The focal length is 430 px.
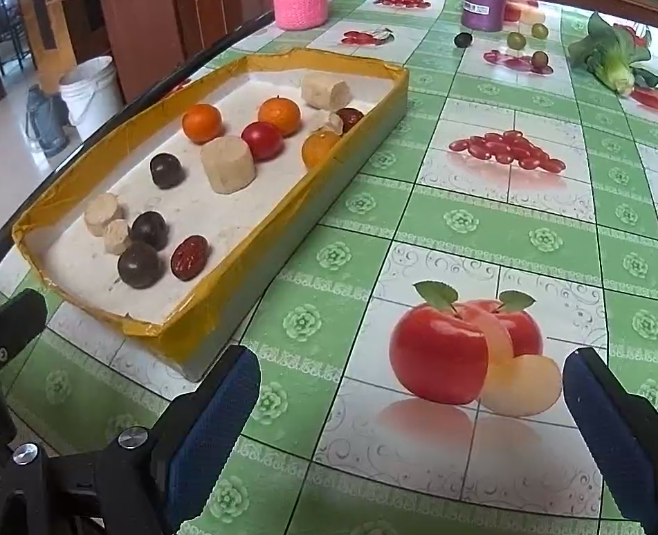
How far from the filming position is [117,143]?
1.010 feet

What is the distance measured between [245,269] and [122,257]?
0.307ft

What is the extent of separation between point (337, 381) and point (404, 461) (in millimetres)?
51

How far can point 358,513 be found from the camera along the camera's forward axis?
0.161m

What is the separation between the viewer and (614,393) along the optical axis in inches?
3.02

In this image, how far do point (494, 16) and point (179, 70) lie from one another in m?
0.429

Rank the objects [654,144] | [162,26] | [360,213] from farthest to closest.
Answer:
[162,26] > [654,144] > [360,213]

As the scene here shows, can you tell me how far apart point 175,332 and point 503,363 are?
0.516 ft

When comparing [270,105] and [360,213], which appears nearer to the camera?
[360,213]

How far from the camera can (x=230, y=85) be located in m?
0.398

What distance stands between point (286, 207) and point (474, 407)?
0.136 metres

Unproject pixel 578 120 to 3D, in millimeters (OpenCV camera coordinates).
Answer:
(236, -141, 339)

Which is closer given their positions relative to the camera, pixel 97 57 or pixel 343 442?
pixel 343 442

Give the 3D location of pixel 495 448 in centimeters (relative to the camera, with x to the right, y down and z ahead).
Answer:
(7.2, 8.4, 17.2)

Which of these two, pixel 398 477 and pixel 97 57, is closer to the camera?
pixel 398 477

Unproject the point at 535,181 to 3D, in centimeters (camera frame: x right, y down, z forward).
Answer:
(15.3, -6.3, 28.6)

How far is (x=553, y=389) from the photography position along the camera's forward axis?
7.27 inches

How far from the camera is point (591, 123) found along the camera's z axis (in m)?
0.336

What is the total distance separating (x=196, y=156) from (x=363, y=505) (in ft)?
0.938

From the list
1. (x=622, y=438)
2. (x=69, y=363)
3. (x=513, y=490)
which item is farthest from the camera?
(x=69, y=363)

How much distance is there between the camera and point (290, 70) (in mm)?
386

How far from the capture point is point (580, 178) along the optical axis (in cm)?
28.5

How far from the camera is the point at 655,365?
180 millimetres
